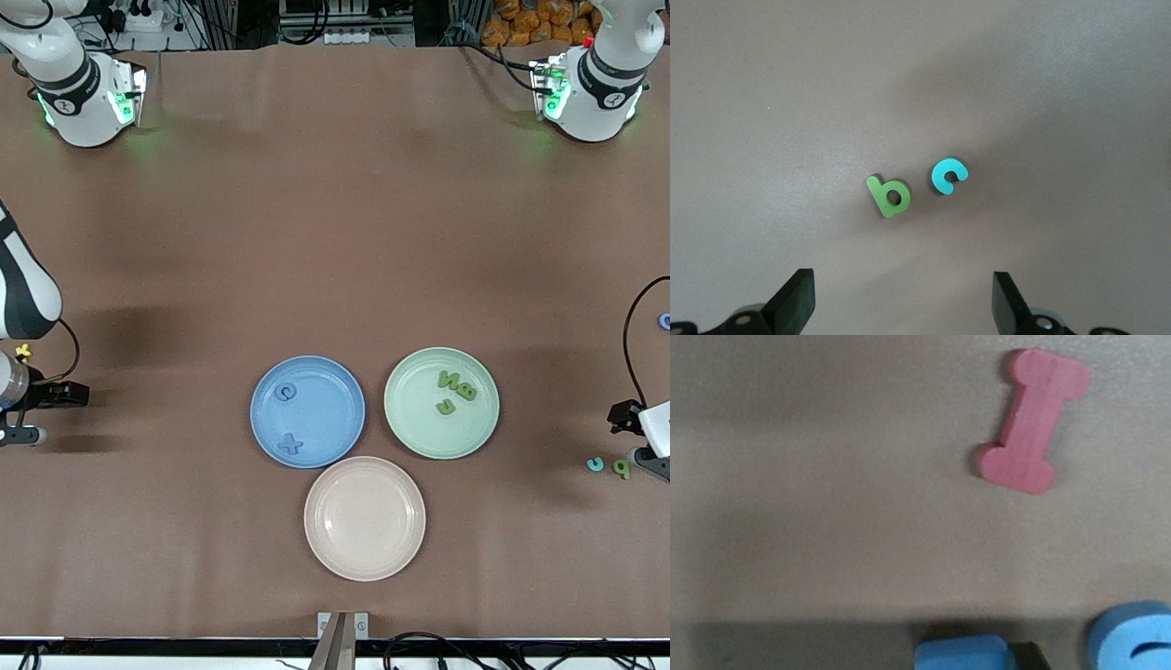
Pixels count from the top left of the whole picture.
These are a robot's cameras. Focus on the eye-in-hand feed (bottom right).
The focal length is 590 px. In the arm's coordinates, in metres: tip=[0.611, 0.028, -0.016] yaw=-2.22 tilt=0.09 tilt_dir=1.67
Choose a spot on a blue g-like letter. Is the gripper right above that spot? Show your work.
Blue g-like letter: pixel (1144, 666)
Spot straight below the gripper: (832, 652)
Gap right in the image ≈ 0.077 m
Gap up in the image ≈ 0.007 m (measured in the arm's xy plane; from this camera angle, the point appears below the landing spot)
Image right, in the arm's axes = (cos(yaw), sin(yaw)) = (cos(-2.22), sin(-2.22)) = (-0.605, -0.797)
Image up, in the arm's axes = (-sin(yaw), cos(yaw)) = (0.797, -0.605)
Move = gap right · image right + gap up · image up = 0.077 · (-0.605, -0.797) + 0.007 · (0.797, -0.605) = (-0.041, -0.066) m
Target = tip + move = (0.611, 0.028) + (-0.041, -0.066) = (0.570, -0.038) m
Distance to move = √((-0.041)² + (-0.066)²) = 0.078 m
Lined up (within 0.02 m)? 0.078 ≥ 0.02, so no
